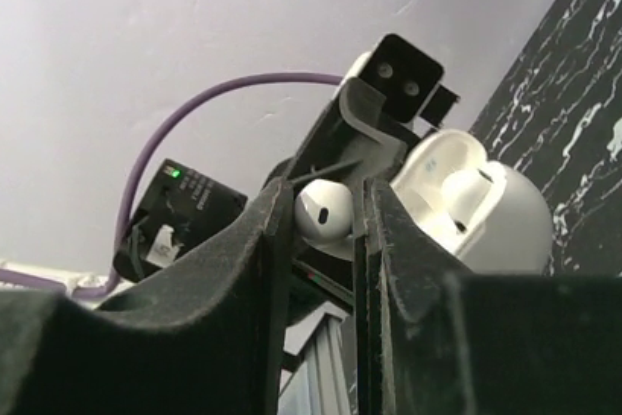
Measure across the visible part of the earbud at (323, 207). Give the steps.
Physical size ~ 1.5 cm
Edges: (323, 180), (323, 247)
Size in the image = 247 - 180 = 67 px
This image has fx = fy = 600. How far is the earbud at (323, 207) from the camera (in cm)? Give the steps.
Depth = focal length * physical size / size in the image = 600 * 1.5 / 67 = 13.4 cm
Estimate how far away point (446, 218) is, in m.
0.18
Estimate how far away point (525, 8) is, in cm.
71.1
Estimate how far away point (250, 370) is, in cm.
6.7
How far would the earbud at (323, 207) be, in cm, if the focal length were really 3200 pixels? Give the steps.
Depth = focal length * physical size / size in the image = 3200 * 1.5 / 67 = 71.6 cm
